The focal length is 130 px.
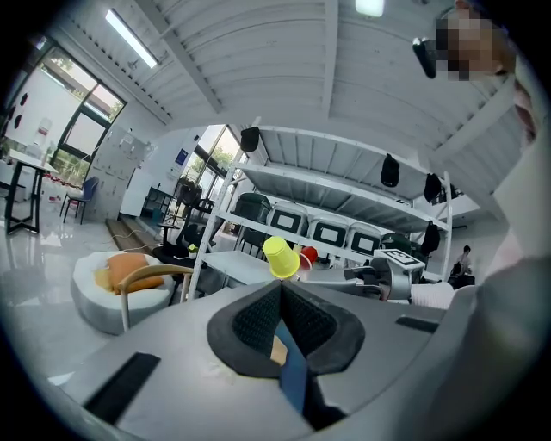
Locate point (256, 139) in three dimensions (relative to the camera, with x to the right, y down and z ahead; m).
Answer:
(-0.188, -0.661, 0.974)

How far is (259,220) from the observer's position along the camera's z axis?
3.475 feet

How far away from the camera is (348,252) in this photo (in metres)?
0.74

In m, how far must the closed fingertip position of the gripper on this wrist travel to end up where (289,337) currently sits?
0.46

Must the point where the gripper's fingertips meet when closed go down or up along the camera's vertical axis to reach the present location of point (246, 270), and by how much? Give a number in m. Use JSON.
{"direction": "down", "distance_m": 0.357}

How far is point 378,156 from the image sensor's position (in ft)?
2.81

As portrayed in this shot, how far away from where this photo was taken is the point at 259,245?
2.19 m

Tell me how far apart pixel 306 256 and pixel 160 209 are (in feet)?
13.80

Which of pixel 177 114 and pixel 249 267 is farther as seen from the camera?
pixel 177 114

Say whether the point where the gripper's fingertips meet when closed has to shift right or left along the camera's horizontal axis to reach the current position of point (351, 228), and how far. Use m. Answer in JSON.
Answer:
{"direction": "right", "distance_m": 0.555}

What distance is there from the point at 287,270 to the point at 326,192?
2.875 ft

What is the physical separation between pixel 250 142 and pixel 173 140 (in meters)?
3.50

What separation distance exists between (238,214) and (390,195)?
173.8cm

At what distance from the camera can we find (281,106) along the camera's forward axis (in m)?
1.64

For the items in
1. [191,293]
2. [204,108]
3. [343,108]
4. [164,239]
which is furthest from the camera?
[204,108]

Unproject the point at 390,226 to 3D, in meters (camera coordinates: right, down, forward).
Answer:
(1.244, 0.093, 1.187)

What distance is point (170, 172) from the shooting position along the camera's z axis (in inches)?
116.18

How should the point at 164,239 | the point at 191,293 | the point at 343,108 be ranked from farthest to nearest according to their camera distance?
1. the point at 343,108
2. the point at 164,239
3. the point at 191,293

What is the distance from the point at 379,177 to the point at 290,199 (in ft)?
3.29

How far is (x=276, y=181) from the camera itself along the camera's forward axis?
1.12 m

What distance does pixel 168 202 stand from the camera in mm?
3050

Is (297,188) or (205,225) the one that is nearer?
(297,188)

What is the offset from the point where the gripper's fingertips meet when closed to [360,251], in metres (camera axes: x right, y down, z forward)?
(0.607, 0.192, 0.763)

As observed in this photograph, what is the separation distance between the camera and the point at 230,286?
1.44 metres

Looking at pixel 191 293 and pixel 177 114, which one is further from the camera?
pixel 177 114

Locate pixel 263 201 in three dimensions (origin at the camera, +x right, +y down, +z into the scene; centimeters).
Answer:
(-12.4, -14.6, 107.1)

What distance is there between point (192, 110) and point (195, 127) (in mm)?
383
